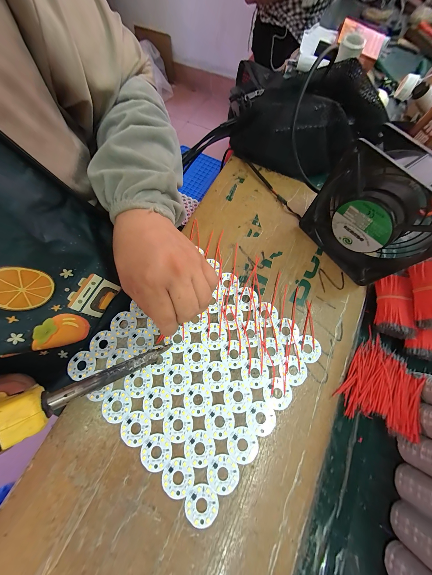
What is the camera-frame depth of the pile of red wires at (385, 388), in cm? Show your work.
Opposite edges: (334, 393), (420, 427)
Real size across the line of sight: about 10.0 cm
Size in pixels = sqrt((420 - 334)^2 + (427 - 393)^2) = 92 px
Focal length: about 190 px
Depth = focal length * real size / size in pixels = 190 * 10.0 / 92 = 20.7 cm
